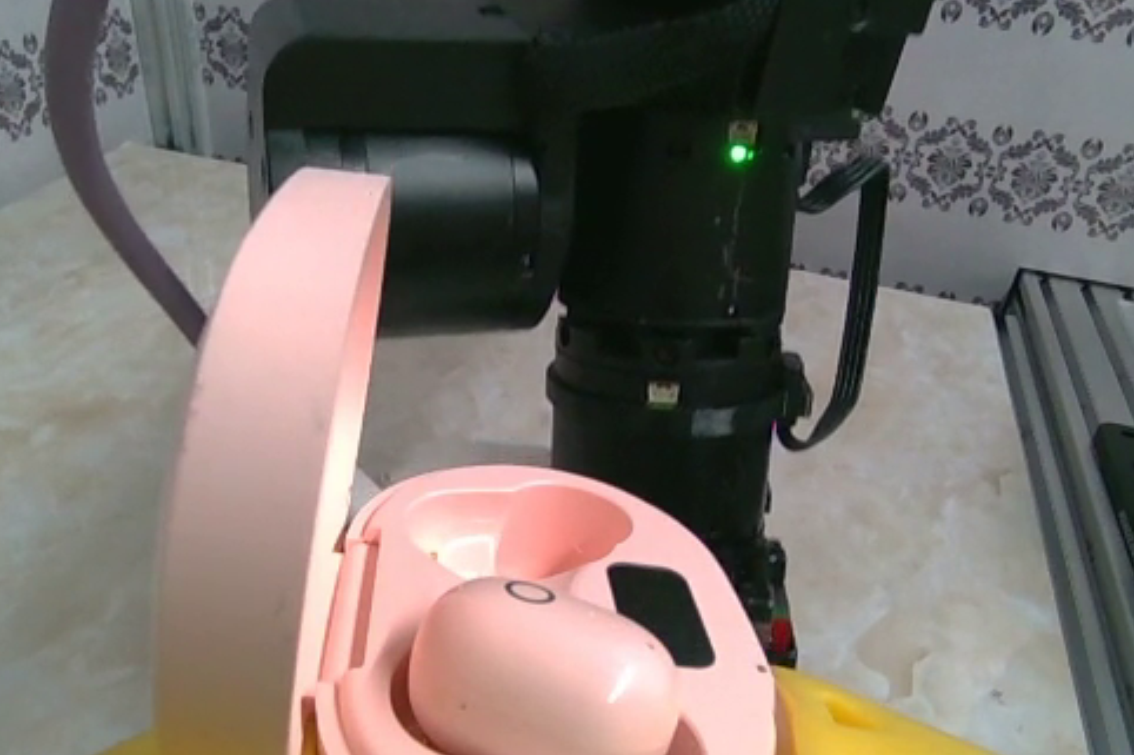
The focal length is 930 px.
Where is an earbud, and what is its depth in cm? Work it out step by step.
Position in the image: (537, 683)
Endpoints: (414, 639), (672, 736)
Apparent size = sqrt((672 - 414)^2 + (736 - 639)^2) = 276 px
Actual size: about 2.1 cm
Depth = focal length * actual size / apparent size = 930 * 2.1 / 276 = 7.1 cm
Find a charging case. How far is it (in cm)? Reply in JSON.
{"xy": [290, 607], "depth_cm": 6.2}
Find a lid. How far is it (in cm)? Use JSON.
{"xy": [264, 466], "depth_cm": 6.2}
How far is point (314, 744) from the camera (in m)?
0.071
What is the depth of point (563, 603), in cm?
7.3
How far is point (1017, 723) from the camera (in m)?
0.360
